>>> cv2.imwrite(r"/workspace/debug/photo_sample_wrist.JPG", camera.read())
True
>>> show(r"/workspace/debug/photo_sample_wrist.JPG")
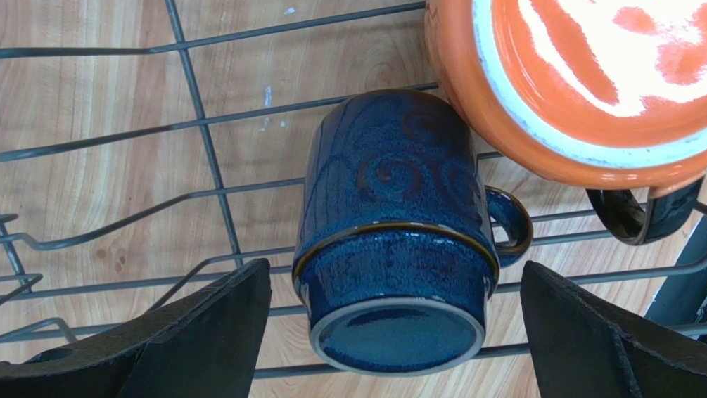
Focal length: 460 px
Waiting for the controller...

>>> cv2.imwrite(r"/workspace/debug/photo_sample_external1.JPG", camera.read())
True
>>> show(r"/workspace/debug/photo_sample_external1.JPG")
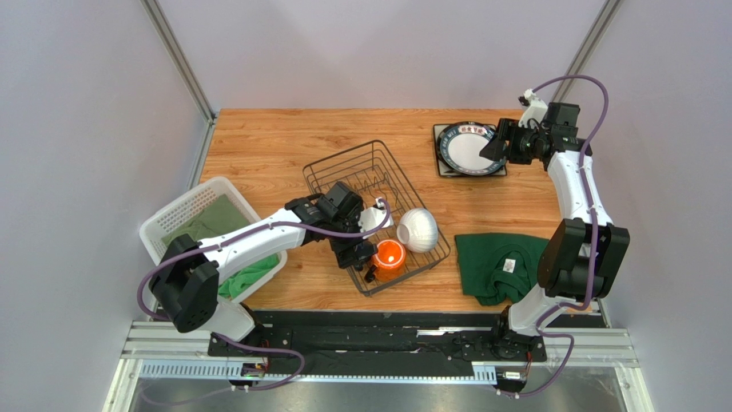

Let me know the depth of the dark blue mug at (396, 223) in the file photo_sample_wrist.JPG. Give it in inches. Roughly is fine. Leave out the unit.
5

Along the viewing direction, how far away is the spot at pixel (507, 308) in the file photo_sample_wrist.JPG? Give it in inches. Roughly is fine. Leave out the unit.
9

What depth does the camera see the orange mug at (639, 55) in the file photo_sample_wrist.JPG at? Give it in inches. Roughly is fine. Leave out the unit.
3

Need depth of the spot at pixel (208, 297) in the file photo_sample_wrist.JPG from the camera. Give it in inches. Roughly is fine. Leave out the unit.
4

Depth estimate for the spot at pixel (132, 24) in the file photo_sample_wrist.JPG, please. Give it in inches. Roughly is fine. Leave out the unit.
8

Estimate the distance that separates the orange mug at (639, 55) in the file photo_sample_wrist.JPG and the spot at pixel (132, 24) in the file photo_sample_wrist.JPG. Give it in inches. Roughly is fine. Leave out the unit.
8

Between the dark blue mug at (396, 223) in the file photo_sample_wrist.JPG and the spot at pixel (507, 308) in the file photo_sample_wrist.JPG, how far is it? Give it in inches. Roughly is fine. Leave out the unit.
6

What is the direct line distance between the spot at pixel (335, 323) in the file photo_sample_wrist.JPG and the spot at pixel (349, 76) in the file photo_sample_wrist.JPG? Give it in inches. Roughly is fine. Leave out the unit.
5

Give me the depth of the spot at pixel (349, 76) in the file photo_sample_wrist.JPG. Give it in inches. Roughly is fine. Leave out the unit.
8

